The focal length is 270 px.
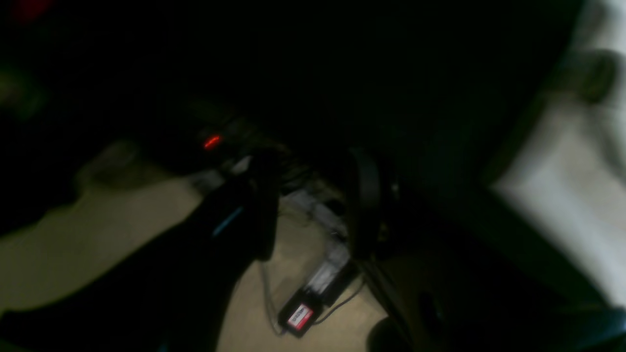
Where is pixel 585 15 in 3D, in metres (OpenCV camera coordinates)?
(0.143, -0.088, 0.139)

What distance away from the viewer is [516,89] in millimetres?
139

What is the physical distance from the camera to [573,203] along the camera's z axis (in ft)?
0.483

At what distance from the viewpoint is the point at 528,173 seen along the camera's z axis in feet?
0.469

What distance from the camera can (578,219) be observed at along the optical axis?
0.488ft

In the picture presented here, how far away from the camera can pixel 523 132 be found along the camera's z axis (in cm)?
14.1

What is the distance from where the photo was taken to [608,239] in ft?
0.502

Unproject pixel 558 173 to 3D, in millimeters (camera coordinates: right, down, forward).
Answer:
(132, -3, 144)

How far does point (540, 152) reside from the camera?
0.142 meters

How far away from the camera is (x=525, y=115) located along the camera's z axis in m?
0.141

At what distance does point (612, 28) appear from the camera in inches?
5.46
